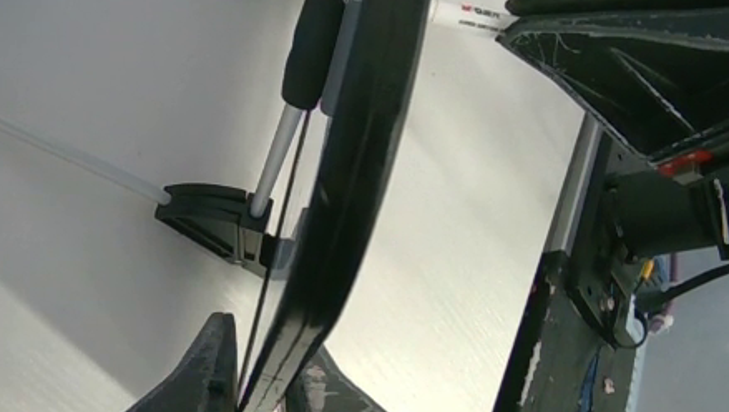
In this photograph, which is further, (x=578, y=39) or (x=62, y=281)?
(x=578, y=39)

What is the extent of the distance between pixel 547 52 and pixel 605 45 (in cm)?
2.0

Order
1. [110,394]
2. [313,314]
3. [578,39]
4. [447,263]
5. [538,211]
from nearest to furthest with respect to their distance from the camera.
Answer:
[313,314], [110,394], [578,39], [447,263], [538,211]

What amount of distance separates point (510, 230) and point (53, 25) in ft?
0.991

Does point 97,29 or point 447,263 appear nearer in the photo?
point 97,29

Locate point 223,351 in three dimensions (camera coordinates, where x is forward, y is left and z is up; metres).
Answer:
(0.114, 0.023, -0.024)

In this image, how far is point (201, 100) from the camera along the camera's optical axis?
0.939 ft

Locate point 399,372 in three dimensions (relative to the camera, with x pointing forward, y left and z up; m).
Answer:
(0.348, -0.016, -0.081)

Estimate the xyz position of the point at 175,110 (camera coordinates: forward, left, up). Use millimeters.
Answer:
(275, 74, 37)

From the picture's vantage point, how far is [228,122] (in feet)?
0.966

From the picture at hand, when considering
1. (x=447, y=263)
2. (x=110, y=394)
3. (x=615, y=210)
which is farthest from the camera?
(x=615, y=210)

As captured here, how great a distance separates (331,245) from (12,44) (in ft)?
0.662

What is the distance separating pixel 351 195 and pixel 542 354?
1.318ft

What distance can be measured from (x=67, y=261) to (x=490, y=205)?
27.9 centimetres

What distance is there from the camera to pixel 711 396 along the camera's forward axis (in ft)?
2.179

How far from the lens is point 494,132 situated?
18.42 inches

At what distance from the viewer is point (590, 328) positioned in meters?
0.498

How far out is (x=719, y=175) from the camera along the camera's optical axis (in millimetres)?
297

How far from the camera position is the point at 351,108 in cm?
6.8

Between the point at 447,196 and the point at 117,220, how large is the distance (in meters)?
0.213

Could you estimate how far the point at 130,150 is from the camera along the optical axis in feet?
0.835

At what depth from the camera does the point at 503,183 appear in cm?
46.4

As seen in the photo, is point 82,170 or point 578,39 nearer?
point 82,170
